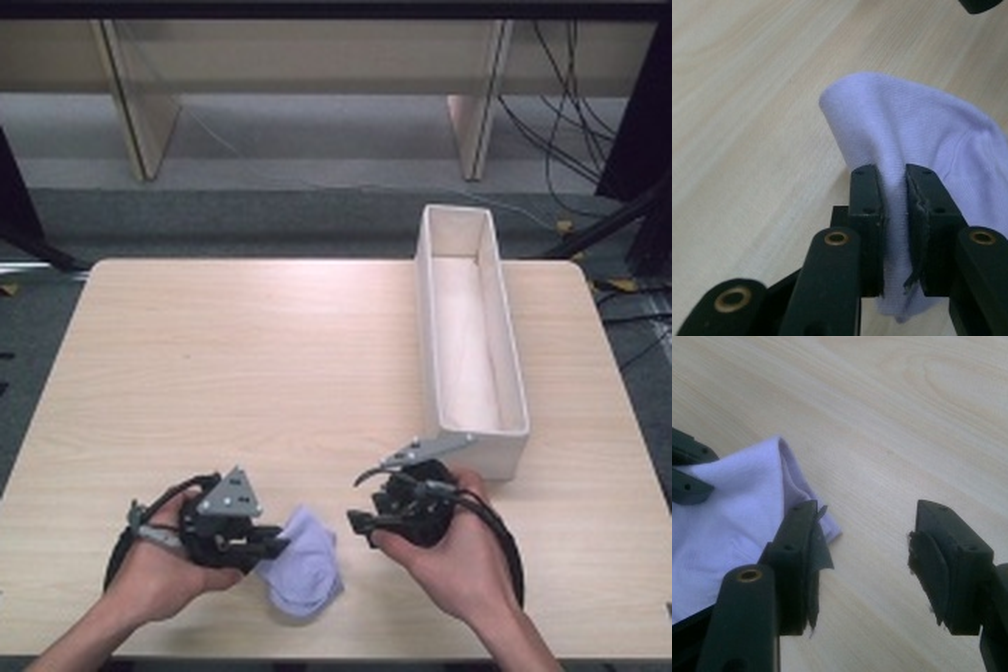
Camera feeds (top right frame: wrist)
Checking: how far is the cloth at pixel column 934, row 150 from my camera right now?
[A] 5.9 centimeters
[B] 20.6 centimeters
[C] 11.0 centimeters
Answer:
C
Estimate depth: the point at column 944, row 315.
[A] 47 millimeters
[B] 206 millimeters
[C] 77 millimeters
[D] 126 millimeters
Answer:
D
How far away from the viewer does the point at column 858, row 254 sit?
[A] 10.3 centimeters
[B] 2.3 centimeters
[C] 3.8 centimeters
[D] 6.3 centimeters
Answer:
D
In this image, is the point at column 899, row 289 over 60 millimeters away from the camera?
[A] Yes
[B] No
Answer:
A
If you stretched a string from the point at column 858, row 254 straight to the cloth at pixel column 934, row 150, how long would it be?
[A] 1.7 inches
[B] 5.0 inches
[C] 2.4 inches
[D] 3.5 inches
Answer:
C
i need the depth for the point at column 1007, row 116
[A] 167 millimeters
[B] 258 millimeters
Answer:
A
